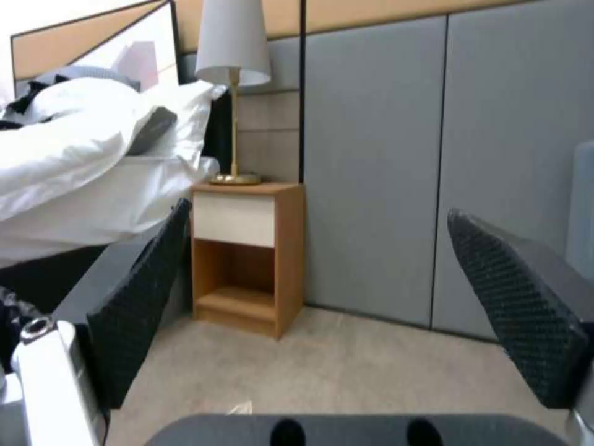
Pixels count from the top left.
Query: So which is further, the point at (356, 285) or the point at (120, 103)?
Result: point at (356, 285)
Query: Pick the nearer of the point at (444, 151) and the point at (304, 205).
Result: point at (444, 151)
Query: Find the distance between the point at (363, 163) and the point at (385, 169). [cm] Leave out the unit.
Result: 8.5
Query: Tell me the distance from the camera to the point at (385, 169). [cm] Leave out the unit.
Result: 116.9
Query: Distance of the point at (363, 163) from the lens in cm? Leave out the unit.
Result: 119.8
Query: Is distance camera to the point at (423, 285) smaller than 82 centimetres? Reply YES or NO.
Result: NO.
